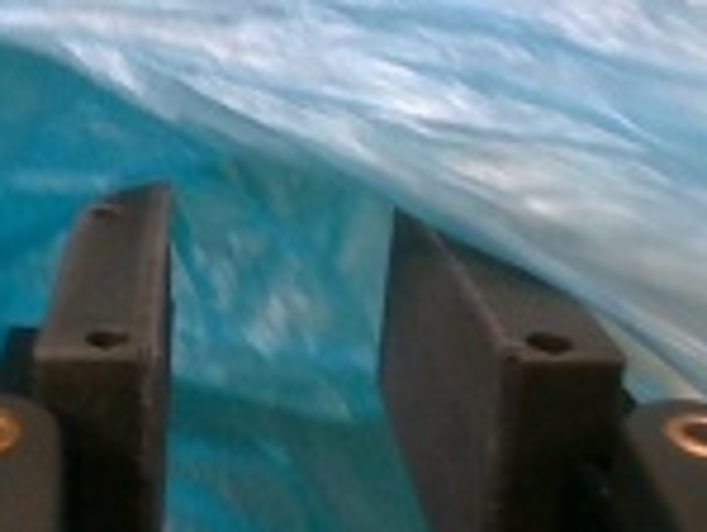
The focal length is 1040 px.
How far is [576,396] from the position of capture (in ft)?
0.249

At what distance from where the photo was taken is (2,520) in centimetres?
5.6

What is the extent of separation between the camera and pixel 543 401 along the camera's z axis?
0.075 m

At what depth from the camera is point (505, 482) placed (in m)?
0.077

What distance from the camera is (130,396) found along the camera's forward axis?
0.069m
